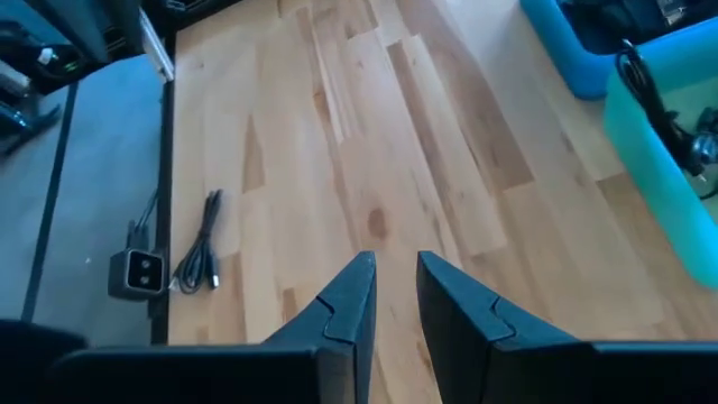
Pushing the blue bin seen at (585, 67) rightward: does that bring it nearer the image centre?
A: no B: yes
A
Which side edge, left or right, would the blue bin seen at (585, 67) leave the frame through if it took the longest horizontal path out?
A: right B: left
B
